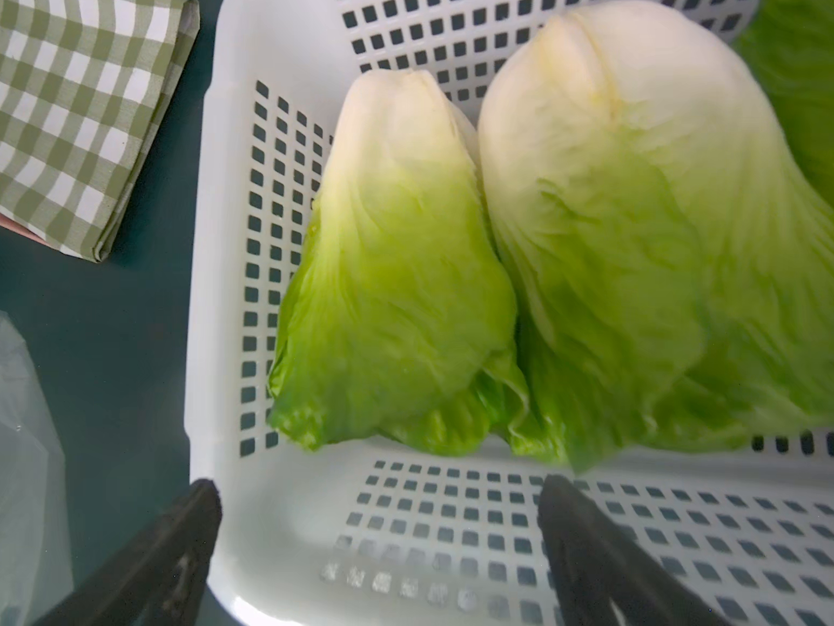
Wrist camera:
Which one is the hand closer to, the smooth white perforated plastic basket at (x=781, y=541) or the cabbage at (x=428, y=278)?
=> the cabbage
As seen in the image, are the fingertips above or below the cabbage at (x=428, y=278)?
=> below
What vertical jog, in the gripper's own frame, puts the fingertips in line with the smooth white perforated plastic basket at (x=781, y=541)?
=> down 3.7 cm
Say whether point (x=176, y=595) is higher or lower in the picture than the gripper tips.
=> lower
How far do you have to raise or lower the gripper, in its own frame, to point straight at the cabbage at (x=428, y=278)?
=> up 3.5 cm
